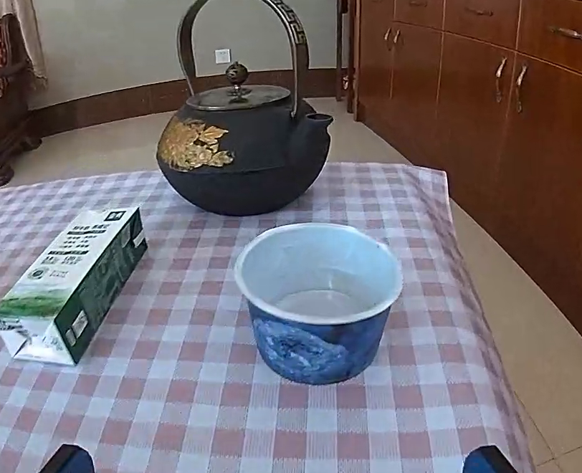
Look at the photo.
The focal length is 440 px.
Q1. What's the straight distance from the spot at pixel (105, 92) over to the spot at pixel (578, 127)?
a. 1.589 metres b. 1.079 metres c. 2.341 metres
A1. c.

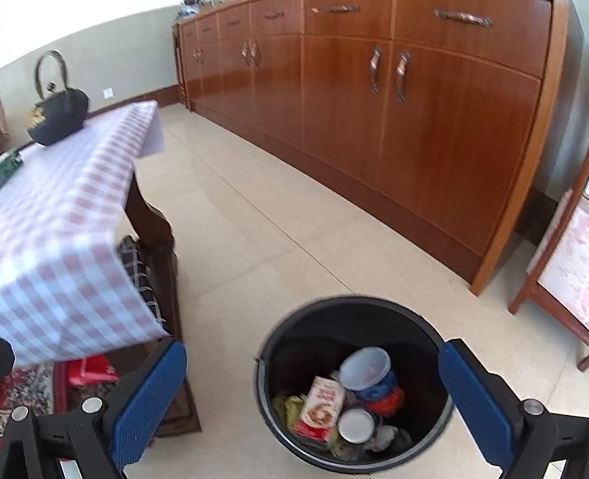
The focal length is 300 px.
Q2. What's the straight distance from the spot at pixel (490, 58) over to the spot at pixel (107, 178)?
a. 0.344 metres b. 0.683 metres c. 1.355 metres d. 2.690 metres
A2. b.

